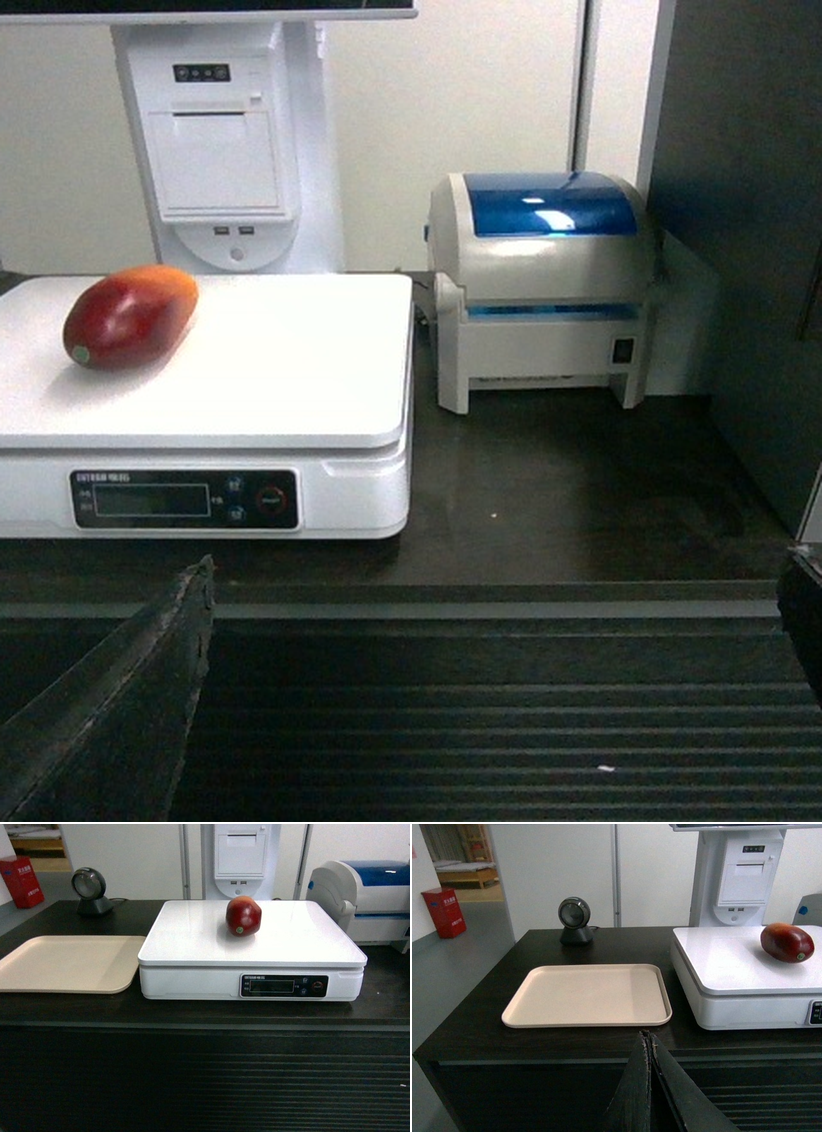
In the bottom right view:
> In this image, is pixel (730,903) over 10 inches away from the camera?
Yes.
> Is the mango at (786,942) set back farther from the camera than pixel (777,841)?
No.
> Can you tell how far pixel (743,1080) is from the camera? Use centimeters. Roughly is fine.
I'd say 41 centimeters.
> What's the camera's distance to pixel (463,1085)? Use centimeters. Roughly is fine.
43 centimeters, roughly.
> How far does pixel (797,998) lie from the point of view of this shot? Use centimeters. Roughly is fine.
The depth is 38 centimeters.
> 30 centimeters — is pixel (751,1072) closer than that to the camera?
No.
